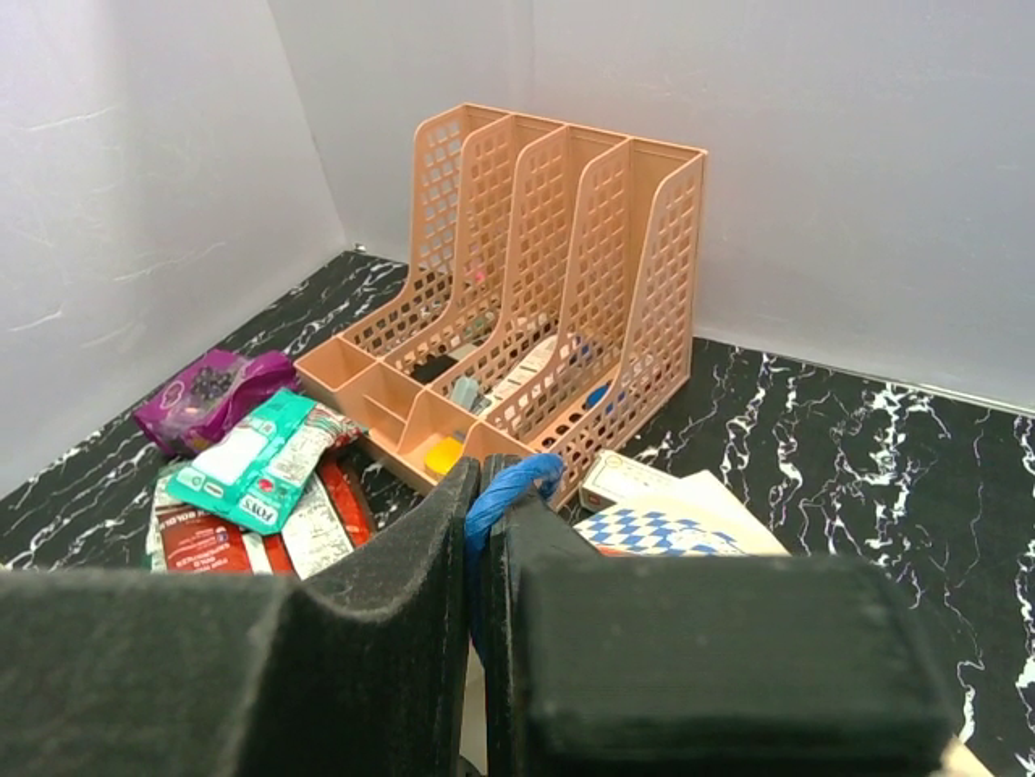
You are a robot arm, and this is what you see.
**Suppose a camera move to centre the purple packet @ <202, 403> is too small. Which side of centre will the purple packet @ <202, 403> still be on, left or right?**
left

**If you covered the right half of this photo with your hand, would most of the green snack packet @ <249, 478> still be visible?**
yes

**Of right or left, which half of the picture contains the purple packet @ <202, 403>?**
left

